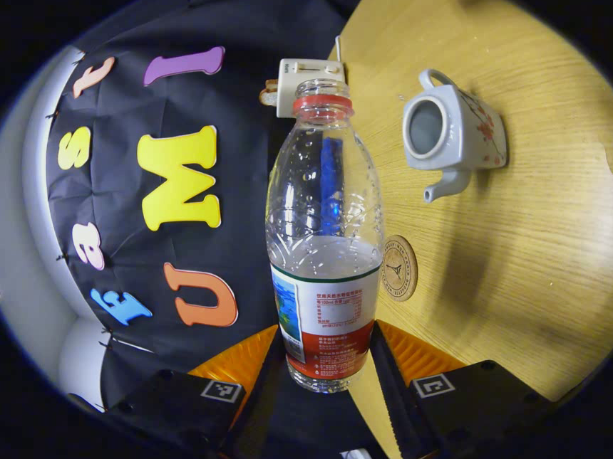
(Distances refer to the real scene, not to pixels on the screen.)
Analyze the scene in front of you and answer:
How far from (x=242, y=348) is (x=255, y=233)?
54.2cm

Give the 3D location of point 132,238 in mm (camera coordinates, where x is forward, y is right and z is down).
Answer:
(635, -619, 34)

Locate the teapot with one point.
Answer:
(452, 133)

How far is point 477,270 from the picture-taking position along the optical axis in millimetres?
148

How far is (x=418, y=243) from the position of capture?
235 millimetres

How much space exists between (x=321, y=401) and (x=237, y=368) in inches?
32.83

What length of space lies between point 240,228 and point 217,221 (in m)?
0.074

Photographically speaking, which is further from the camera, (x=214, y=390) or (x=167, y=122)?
(x=167, y=122)

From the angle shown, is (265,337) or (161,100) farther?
(161,100)

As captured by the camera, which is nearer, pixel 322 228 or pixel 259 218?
pixel 322 228

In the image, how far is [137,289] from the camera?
69.5cm

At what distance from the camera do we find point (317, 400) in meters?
0.615

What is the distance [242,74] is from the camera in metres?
0.506

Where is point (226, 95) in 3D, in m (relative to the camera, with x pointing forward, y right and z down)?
(0.521, -0.242, -0.434)

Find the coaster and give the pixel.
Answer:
[400, 267]

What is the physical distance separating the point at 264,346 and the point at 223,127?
2.064ft

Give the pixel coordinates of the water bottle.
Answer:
(324, 241)

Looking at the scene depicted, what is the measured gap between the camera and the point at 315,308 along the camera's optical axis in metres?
0.094

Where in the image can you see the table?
(537, 255)

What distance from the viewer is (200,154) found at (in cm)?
56.9

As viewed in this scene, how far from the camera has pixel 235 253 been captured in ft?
2.119
